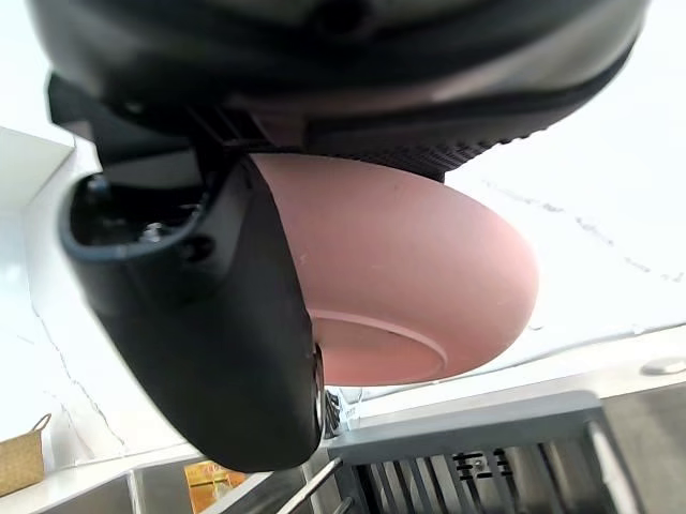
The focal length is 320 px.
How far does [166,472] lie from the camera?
447 mm

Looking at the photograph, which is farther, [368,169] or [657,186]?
[657,186]

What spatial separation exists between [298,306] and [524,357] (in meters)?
0.366

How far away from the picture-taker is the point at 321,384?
0.115 m

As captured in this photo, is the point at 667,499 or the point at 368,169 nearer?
the point at 368,169

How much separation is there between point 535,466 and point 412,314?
17.5 cm

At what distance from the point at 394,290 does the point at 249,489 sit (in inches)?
10.45

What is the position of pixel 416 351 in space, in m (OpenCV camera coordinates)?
(0.026, 0.034, 0.123)

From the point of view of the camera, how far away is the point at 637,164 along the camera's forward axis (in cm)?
32.2

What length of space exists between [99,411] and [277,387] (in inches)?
36.65

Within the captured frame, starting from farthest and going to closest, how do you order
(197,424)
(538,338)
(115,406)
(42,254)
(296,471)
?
(42,254) > (115,406) > (538,338) > (296,471) > (197,424)

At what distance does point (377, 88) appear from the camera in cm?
4.7

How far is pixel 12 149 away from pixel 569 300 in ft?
4.053

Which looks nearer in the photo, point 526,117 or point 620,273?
point 526,117

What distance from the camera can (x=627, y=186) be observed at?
32.4 cm

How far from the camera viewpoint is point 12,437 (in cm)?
75.9

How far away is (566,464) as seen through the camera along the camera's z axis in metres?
0.184

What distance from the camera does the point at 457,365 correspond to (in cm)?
11.7

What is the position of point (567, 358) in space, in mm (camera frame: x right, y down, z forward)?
(226, 99, 333)

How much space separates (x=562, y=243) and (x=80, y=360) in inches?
40.39

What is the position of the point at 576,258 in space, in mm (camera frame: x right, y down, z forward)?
(240, -4, 341)

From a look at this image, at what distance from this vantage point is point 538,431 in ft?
0.642

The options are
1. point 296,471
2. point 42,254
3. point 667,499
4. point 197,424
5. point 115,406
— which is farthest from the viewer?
point 42,254
